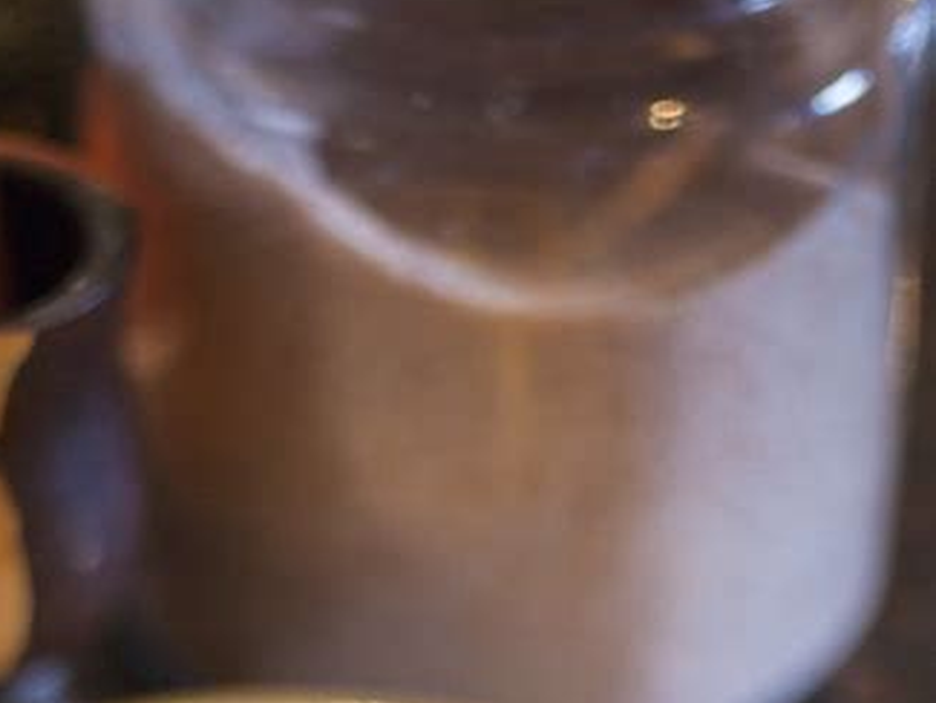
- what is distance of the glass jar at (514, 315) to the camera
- approximately 790mm
